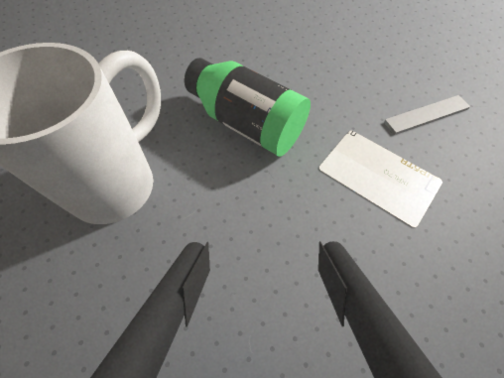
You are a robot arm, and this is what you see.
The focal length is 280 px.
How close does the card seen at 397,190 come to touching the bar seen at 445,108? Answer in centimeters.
2.0 cm
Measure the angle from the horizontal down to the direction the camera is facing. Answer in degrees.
59 deg
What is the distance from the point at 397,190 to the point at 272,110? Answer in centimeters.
11.7 cm
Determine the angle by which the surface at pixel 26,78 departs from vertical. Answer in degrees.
1 deg
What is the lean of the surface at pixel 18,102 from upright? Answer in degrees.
1 deg
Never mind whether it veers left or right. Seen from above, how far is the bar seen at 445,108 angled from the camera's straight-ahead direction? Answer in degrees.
67 deg
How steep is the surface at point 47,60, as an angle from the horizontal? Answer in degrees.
90 deg
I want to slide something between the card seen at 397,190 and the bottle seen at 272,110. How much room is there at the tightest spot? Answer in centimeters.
3.0 cm
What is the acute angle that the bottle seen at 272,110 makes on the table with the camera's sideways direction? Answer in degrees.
36 deg
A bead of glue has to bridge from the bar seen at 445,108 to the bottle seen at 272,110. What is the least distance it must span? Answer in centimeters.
7.6 cm
